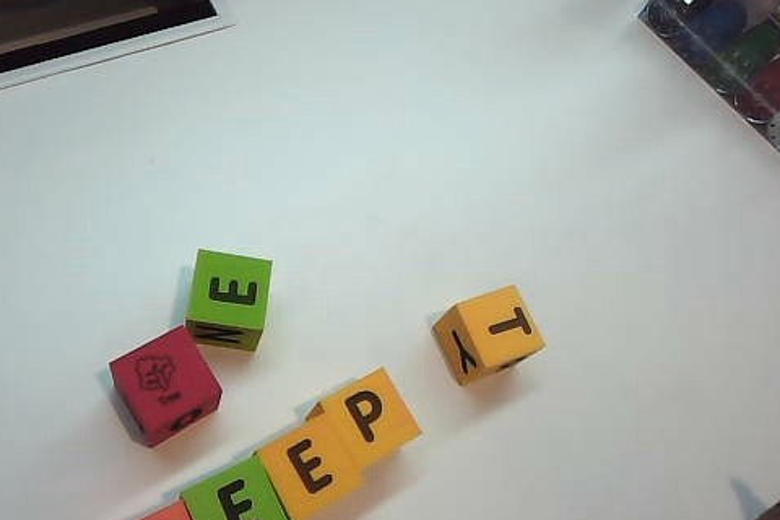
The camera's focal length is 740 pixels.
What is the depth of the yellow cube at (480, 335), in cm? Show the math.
Actual size: about 6.7 cm
Edges: (445, 353), (528, 312)
Size in the image = sqrt((528 - 445)^2 + (353 - 312)^2) = 93 px
Depth = focal length * actual size / size in the image = 740 * 6.7 / 93 = 53.3 cm
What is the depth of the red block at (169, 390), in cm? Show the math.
Actual size: about 5.8 cm
Edges: (144, 345), (189, 424)
Size in the image = sqrt((189 - 144)^2 + (424 - 345)^2) = 91 px
Depth = focal length * actual size / size in the image = 740 * 5.8 / 91 = 47.2 cm
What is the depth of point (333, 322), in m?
0.548
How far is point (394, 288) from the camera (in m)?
0.570
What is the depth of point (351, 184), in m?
0.599
